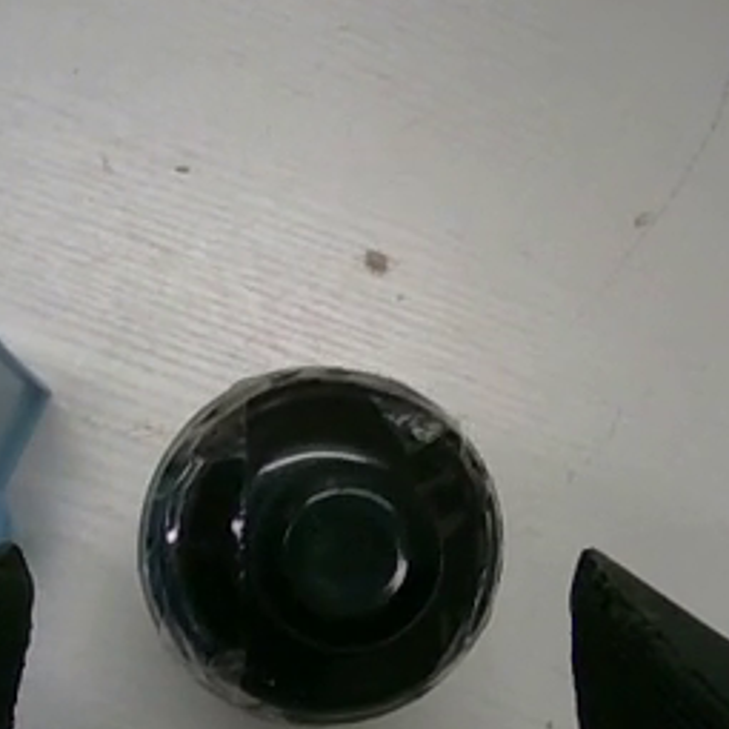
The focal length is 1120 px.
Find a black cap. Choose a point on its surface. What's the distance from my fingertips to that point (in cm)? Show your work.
Where the fingertips would meet: pixel (296, 576), depth ~ 14.9 cm
Black cap: pixel (321, 533), depth ~ 14.5 cm
Forward = object depth - fingertip depth = 14.5 - 14.9 = -0.4 cm
Right of the fingertips ~ 0.3 cm
Down from the fingertips ~ -0.6 cm
Total distance = sqrt(forward**2 + right**2 + down**2) = sqrt((-0.4)**2 + 0.3**2 + (-0.6)**2) = 0.8 cm
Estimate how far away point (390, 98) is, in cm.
29.8
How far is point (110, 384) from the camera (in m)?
0.284
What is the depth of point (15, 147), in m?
0.287
